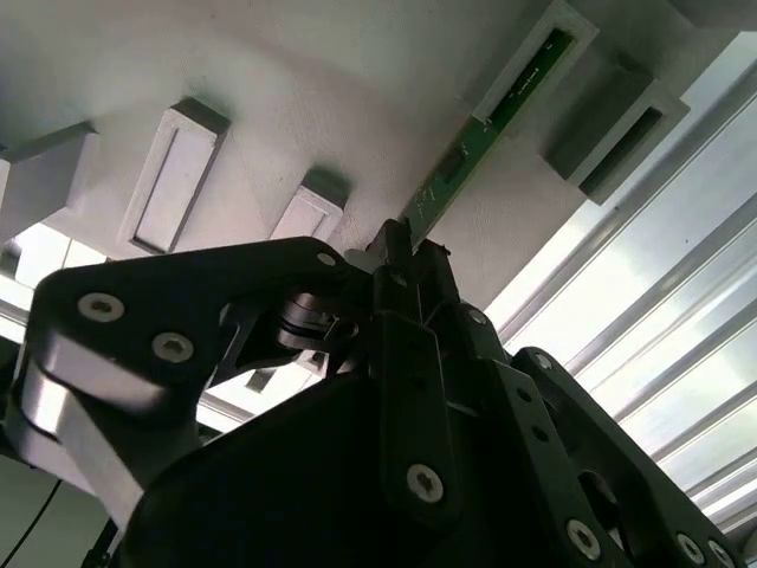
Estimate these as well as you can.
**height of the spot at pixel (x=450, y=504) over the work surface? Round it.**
~12 cm

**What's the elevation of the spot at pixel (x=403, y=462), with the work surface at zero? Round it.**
~12 cm

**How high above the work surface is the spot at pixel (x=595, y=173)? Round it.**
~2 cm

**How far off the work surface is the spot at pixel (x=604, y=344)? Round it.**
~0 cm

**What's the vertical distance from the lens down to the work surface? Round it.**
~16 cm

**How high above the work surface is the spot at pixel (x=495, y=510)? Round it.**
~12 cm

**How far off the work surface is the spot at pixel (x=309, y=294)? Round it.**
~7 cm

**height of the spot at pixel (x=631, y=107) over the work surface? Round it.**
~2 cm

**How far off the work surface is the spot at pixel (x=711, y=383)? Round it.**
~0 cm

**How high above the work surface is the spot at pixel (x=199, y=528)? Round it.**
~13 cm

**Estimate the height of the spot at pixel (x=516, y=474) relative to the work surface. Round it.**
~11 cm

